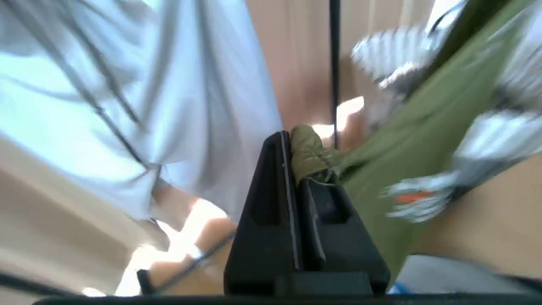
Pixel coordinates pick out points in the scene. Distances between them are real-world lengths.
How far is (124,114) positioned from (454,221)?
966 mm

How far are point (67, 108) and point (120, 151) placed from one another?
0.297 ft

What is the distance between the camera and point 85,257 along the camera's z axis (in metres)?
0.751

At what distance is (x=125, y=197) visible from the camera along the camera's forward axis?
47.5 cm

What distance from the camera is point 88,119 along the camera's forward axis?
39.5cm

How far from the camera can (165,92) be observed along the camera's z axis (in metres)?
0.301

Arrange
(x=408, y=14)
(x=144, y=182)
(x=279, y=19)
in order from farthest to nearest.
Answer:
(x=408, y=14)
(x=279, y=19)
(x=144, y=182)

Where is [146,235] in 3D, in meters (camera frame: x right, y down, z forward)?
(-0.361, 0.248, 0.815)

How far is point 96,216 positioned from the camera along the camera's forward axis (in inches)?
27.48

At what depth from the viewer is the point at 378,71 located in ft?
2.504

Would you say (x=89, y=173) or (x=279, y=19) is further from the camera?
(x=279, y=19)

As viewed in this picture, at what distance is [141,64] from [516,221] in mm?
1086

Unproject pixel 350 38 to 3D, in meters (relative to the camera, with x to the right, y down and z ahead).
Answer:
(0.243, -0.333, 0.806)

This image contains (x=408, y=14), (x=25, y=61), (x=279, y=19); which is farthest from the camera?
(x=408, y=14)

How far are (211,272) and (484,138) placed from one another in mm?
839

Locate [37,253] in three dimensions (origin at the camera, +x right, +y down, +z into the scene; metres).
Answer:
(-0.538, 0.240, 0.640)

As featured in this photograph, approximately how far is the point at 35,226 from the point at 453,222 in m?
1.141

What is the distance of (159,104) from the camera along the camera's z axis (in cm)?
31.3

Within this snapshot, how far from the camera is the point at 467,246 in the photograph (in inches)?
32.11

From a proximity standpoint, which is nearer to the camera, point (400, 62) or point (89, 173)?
point (89, 173)

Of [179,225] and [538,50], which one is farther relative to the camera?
[179,225]

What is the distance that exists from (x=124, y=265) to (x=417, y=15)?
4.198 feet

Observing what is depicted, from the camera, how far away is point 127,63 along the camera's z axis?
282 millimetres
